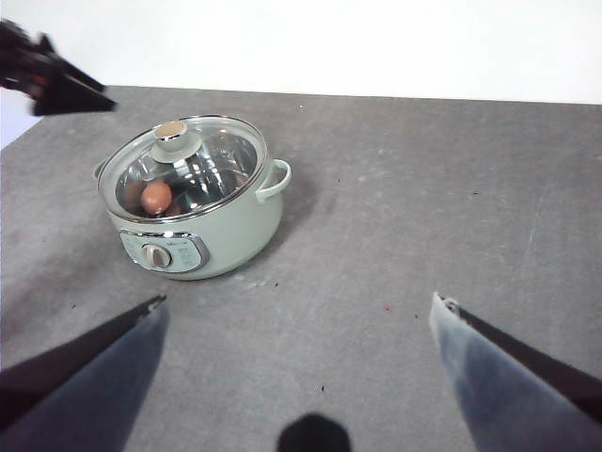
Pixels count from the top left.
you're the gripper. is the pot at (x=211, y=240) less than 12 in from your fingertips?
No.
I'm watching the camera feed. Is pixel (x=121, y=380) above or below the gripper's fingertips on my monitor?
Below.
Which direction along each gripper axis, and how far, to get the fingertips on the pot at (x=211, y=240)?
4.9 in left / 5.7 in down / 15.3 in forward.
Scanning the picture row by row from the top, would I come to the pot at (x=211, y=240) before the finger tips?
Yes.
